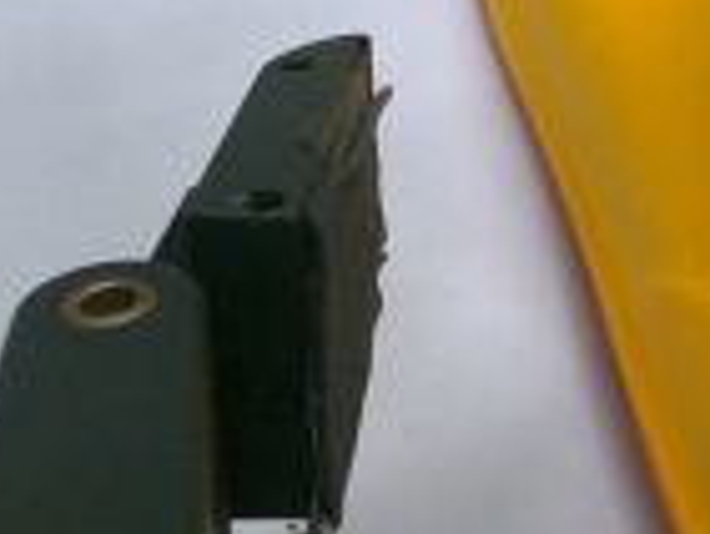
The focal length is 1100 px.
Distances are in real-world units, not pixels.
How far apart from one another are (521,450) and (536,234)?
0.04 m

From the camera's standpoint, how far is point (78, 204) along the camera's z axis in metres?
0.18

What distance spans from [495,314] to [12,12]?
0.10 m

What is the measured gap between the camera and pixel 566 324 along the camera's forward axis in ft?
0.62

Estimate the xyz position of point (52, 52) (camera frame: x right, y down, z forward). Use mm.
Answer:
(-51, -37, 194)

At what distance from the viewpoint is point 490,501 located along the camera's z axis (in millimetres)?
171

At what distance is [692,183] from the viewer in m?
0.17

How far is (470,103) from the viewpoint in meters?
0.21

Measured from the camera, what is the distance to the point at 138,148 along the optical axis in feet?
0.62

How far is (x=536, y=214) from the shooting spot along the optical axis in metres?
0.20

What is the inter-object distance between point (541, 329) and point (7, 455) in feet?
0.43

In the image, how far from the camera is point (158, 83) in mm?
195

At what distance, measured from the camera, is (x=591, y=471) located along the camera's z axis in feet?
0.58

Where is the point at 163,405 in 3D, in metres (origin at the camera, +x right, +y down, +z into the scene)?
(-0.011, 0.008, 0.068)

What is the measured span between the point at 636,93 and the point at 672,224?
0.02 meters

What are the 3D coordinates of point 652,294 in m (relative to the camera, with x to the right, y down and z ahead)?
(0.047, 0.004, 0.171)

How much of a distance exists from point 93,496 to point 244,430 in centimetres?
2.4

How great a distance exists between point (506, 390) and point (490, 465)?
0.043ft
